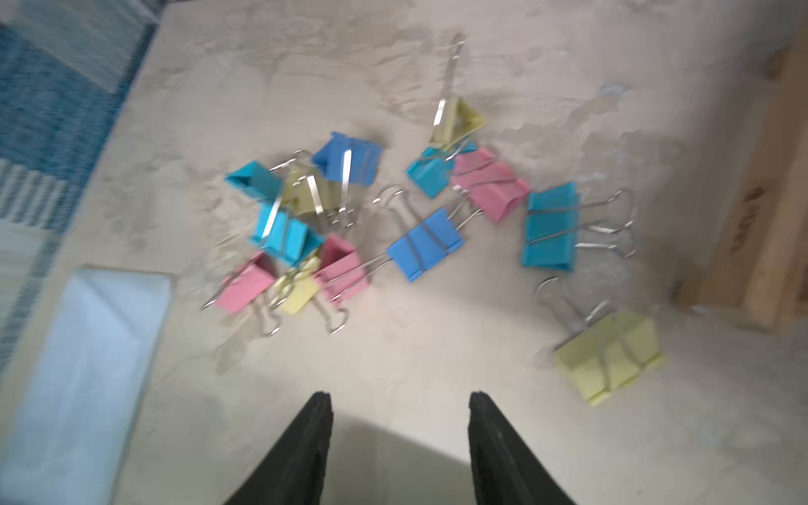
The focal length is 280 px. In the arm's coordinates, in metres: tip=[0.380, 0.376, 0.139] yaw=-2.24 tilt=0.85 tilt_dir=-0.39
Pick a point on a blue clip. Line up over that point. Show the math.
Blue clip: pixel (366, 153)
Spot straight below the gripper: (450, 384)
Gap right in the picture ≈ -0.055 m
Gap up in the picture ≈ 0.165 m
Picture right, in the arm's axes = (cos(yaw), sin(yaw)) = (cos(-2.24), sin(-2.24)) = (-0.620, -0.784)
Picture up, in the arm's axes = (-sin(yaw), cos(yaw)) = (0.784, -0.620)
Move = gap right × picture right + gap up × picture up = -0.055 × (-0.620, -0.784) + 0.165 × (0.784, -0.620) = (0.163, -0.059) m
Goal = tip + move = (0.380, 0.376) + (0.163, -0.059) = (0.543, 0.317) m
Length of the move = √(0.163² + (-0.059)²) = 0.173 m
Already lined up (within 0.02 m)? 0.173 ≥ 0.02, so no
